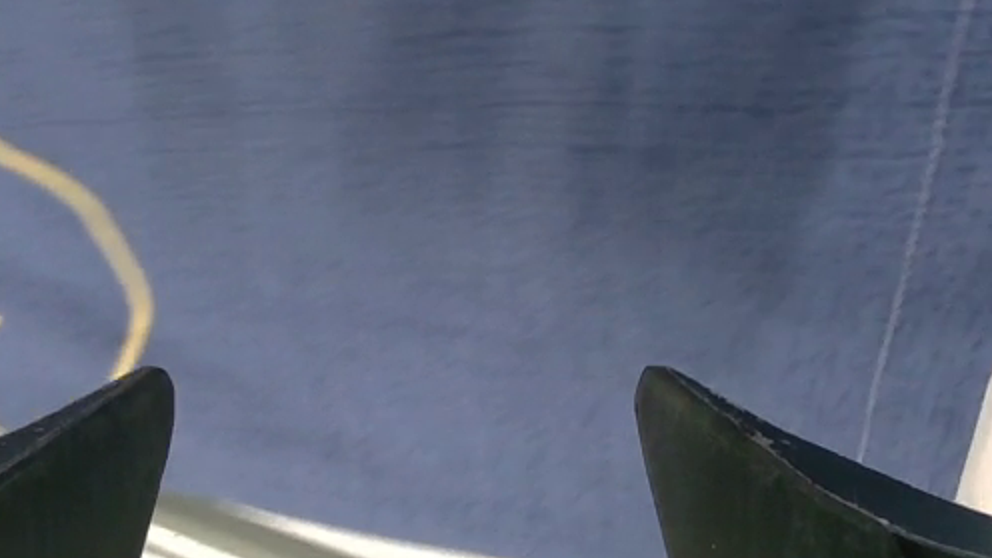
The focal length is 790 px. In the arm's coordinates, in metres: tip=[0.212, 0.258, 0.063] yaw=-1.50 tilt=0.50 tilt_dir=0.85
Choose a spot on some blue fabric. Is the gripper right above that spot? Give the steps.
Blue fabric: at (483, 89)
Where the gripper would land: (480, 261)
Offset right in the picture ≈ -0.001 m
Offset up in the picture ≈ 0.043 m
Picture right, in the arm's axes = (cos(yaw), sin(yaw)) = (cos(-1.50), sin(-1.50)) = (0.071, -0.997)
Picture up, in the arm's axes = (-sin(yaw), cos(yaw)) = (0.997, 0.071)
Move = offset right × picture right + offset up × picture up = -0.001 × (0.071, -0.997) + 0.043 × (0.997, 0.071) = (0.043, 0.004) m
New position = tip + move = (0.212, 0.258) + (0.043, 0.004) = (0.255, 0.262) m
Length of the move = √(0.043² + 0.004²) = 0.043 m
Lined up (within 0.02 m)? 0.043 ≥ 0.02, so no
